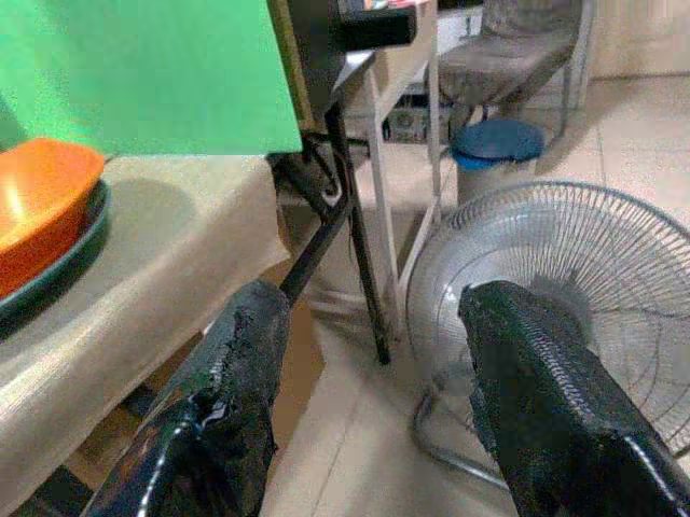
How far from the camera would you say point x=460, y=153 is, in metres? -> 1.179
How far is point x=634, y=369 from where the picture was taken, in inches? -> 21.9
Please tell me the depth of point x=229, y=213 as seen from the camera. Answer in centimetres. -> 36.3
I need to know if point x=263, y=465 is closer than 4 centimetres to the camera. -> nope
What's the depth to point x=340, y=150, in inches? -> 27.1
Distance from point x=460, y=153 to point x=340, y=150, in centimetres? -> 59.5
